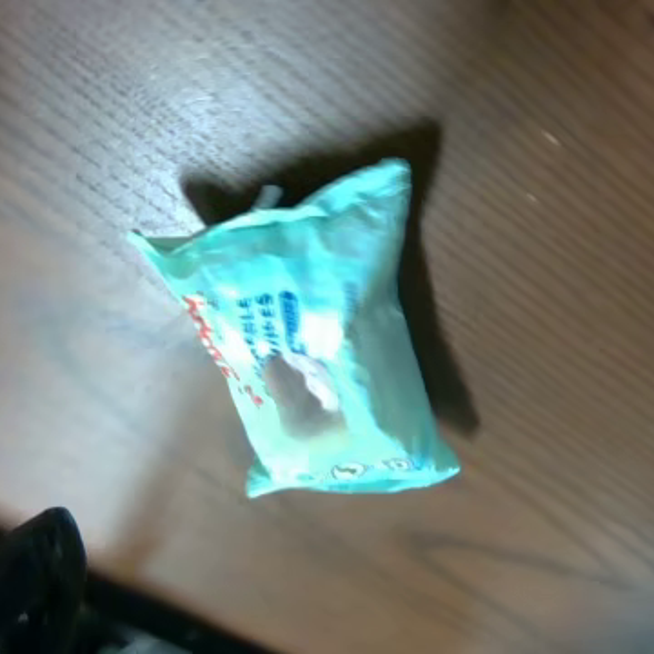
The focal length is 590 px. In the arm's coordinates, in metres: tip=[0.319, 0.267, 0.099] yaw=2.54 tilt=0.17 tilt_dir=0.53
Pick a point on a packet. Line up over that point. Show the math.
Packet: pixel (280, 278)
Going straight down, the gripper lands at: (384, 289)
Offset right in the picture ≈ -0.027 m
Offset up in the picture ≈ 0.006 m
Picture right, in the arm's axes = (cos(yaw), sin(yaw)) = (cos(2.54), sin(2.54)) = (-0.824, 0.566)
Picture up, in the arm's axes = (-sin(yaw), cos(yaw)) = (-0.566, -0.824)
Move = offset right · picture right + offset up · picture up = -0.027 · (-0.824, 0.566) + 0.006 · (-0.566, -0.824) = (0.019, -0.020) m
Goal = tip + move = (0.319, 0.267) + (0.019, -0.020) = (0.338, 0.247) m
Length of the move = √(0.019² + (-0.020)²) = 0.028 m
Already lined up (within 0.02 m)? 0.028 ≥ 0.02, so no
